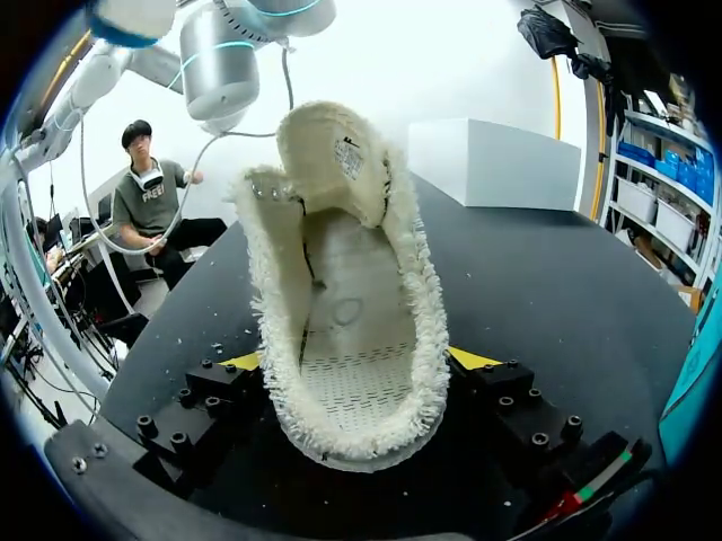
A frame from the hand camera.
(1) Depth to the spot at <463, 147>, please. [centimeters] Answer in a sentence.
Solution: From the viewpoint of this photo, the spot at <463, 147> is 31.1 centimeters away.
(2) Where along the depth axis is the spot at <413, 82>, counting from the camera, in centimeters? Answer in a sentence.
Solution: The spot at <413, 82> has a depth from the camera of 111.9 centimeters.
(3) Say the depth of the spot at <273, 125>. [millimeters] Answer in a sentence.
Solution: From the lens, the spot at <273, 125> is about 1227 millimeters away.
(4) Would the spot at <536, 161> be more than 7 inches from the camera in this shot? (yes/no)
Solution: yes
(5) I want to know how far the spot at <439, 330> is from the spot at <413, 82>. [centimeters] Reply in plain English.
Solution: Straight-line distance, the spot at <439, 330> to the spot at <413, 82>: 159.1 centimeters.
